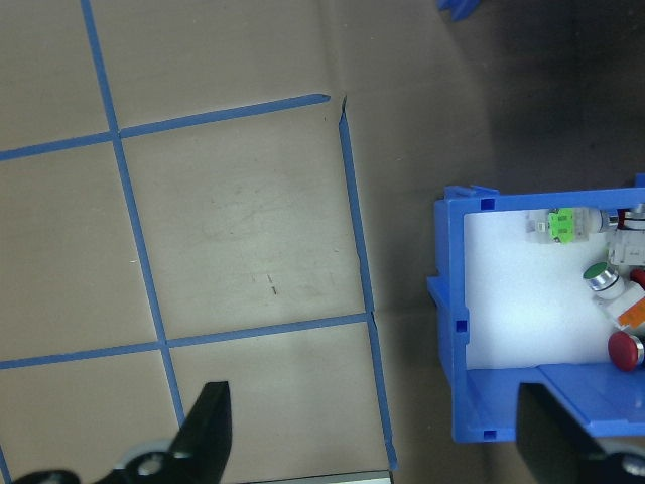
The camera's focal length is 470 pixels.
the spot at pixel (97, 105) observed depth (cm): 49.8
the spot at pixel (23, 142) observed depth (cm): 51.1
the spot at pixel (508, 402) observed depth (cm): 42.4
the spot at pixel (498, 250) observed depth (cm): 47.6
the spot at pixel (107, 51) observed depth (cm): 48.8
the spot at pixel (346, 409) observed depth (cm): 54.1
